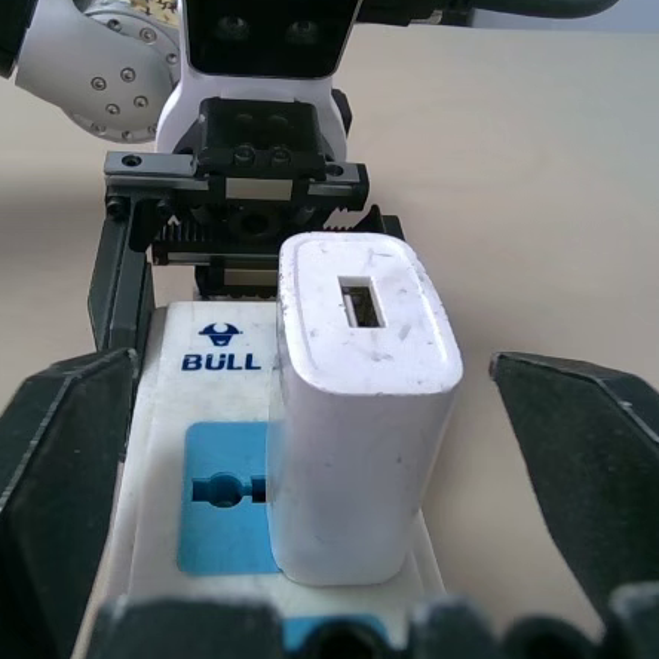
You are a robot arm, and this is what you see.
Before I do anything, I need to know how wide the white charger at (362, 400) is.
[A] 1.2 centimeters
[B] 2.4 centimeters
B
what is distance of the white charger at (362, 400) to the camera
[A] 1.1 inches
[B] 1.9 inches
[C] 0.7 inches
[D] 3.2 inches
D
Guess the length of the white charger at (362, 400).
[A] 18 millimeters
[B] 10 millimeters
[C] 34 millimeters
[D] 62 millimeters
D
